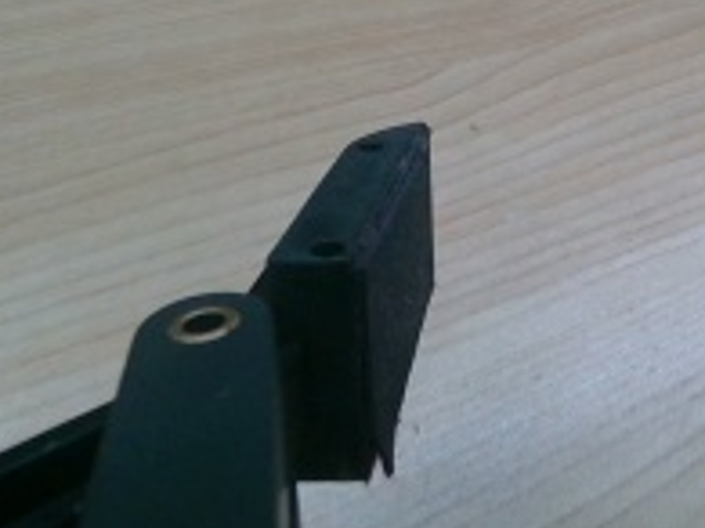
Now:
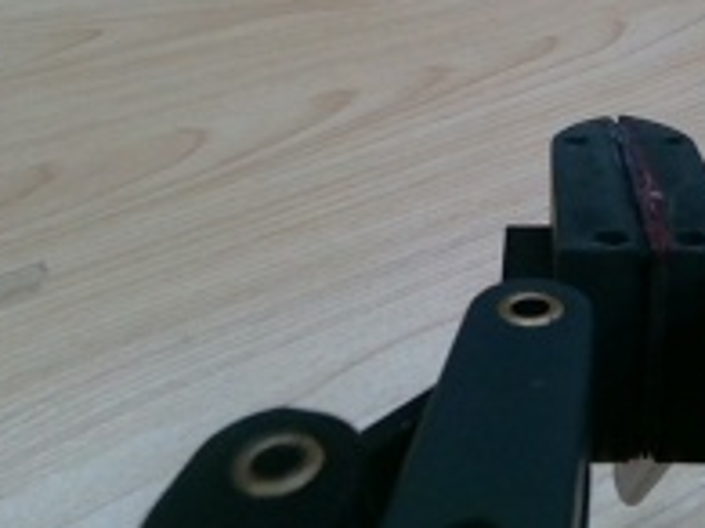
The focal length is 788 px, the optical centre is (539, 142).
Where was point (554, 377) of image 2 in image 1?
on the gripper
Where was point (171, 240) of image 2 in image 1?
out of view
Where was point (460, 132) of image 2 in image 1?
out of view
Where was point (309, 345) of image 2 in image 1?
out of view
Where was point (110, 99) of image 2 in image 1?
out of view
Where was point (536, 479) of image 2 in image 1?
on the gripper
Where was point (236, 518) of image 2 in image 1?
on the gripper
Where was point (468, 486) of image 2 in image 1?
on the gripper
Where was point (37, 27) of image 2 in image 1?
out of view
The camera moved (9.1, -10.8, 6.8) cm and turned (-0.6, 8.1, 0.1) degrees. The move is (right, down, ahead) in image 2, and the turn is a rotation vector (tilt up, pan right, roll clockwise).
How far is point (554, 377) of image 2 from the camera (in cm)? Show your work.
Match in image 1: it moves with the camera, so can't triangulate
Estimated depth ≈ 6.3 cm
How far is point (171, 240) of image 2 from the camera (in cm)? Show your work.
Match in image 1: out of view, so can't triangulate
Estimated depth ≈ 21.5 cm
